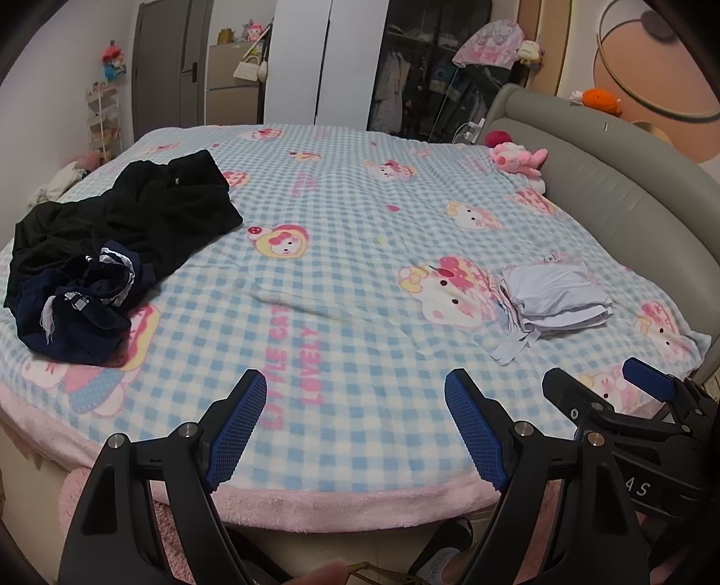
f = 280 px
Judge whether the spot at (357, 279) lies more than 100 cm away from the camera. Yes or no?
No.

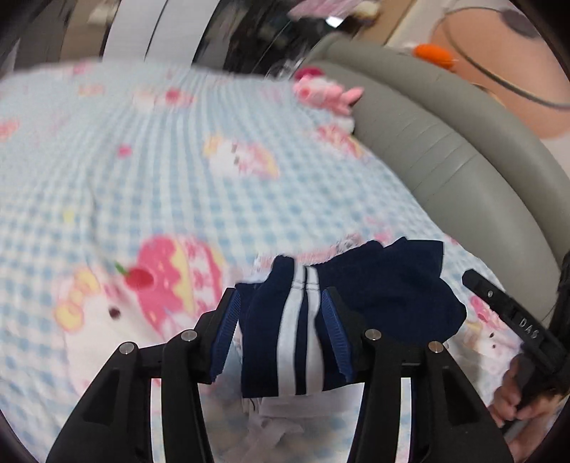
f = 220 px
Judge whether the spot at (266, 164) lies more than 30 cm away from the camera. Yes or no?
Yes.

